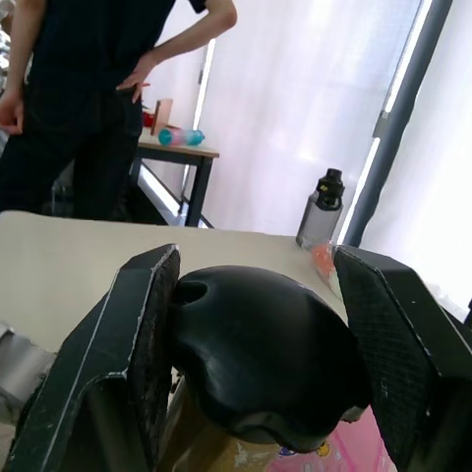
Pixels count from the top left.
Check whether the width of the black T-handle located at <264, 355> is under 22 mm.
no
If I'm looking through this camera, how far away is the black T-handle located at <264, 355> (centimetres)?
7 cm
